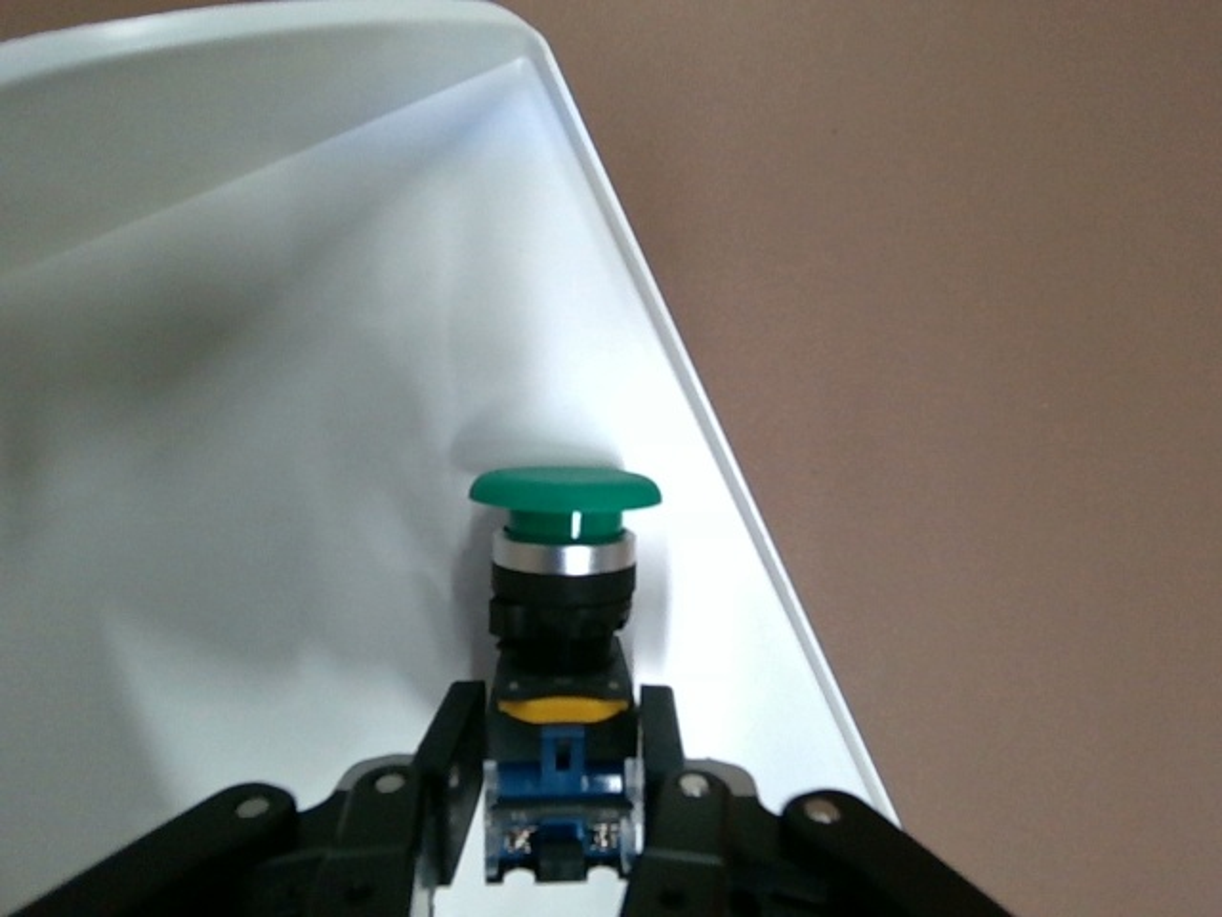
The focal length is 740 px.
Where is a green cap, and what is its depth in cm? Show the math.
Location: (562, 505)
Edges: (489, 505), (652, 505)
Span in the image = 652 - 489 = 163 px
Physical span ≈ 3.1 cm
Distance from the camera = focal length · physical span / span in the image = 740 · 3.1 / 163 = 14.1 cm
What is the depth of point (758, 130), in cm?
25.2
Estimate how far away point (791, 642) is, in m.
0.182
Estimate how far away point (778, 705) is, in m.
0.183
